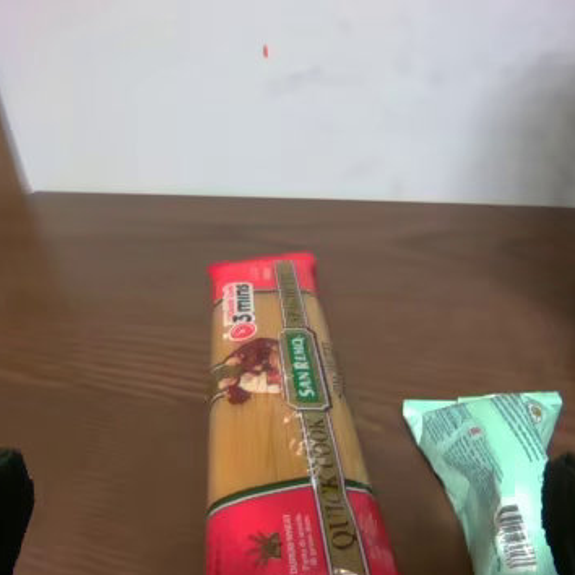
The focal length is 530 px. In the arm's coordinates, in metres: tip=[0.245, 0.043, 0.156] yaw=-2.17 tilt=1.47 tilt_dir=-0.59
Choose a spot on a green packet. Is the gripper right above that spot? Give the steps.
Green packet: at (481, 432)
Spot straight below the gripper: below the picture
Error right in the picture ≈ 0.091 m
Error up in the picture ≈ 0.123 m
Picture right, in the arm's axes = (cos(yaw), sin(yaw)) = (cos(-2.17), sin(-2.17)) = (-0.564, -0.826)
Picture up, in the arm's axes = (-sin(yaw), cos(yaw)) = (0.826, -0.564)
Move = error right × picture right + error up × picture up = 0.091 × (-0.564, -0.826) + 0.123 × (0.826, -0.564) = (0.050, -0.145) m
Target = tip + move = (0.245, 0.043) + (0.050, -0.145) = (0.295, -0.102) m
Distance to move = √(0.050² + (-0.145)²) = 0.153 m
Lined up (within 0.02 m)? 0.153 ≥ 0.02, so no
